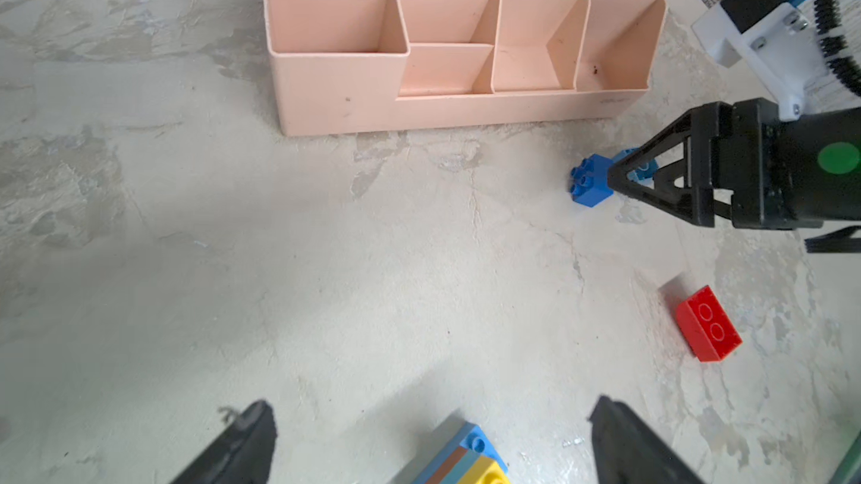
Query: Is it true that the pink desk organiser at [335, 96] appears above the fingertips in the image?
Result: Yes.
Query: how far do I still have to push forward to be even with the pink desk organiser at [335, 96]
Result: 203 mm in the pointing direction.
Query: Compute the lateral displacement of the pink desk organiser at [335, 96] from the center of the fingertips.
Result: 71 mm to the left.
